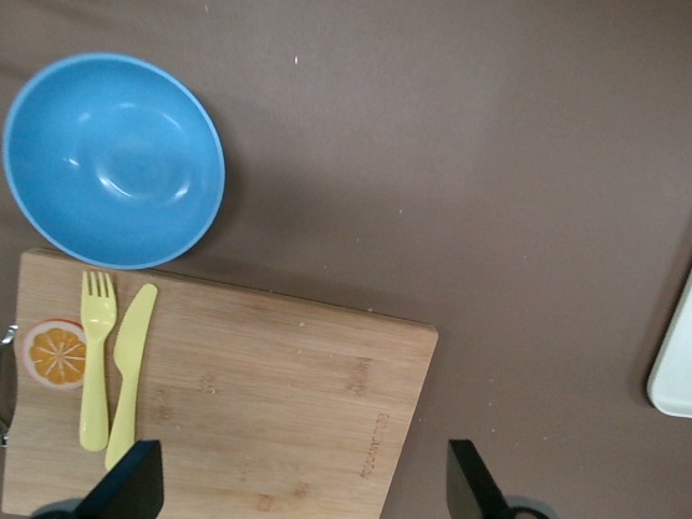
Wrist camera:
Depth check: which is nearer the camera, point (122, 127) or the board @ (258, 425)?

point (122, 127)

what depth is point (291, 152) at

about 36 centimetres

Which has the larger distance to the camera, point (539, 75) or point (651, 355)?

point (651, 355)

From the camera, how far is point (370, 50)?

about 35 centimetres

